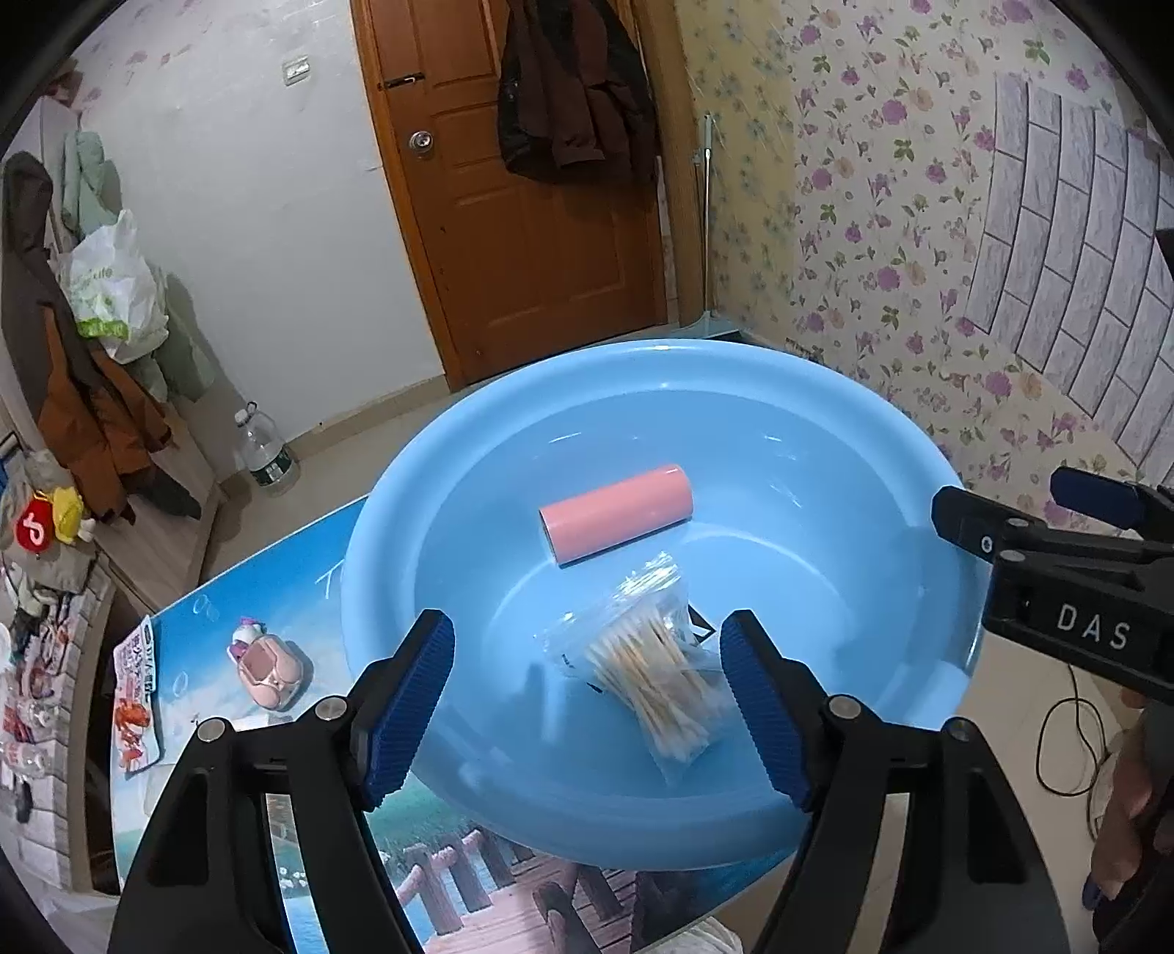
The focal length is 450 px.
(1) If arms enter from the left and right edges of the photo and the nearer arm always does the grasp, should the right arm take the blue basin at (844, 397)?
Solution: Yes.
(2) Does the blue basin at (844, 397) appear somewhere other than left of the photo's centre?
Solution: Yes.
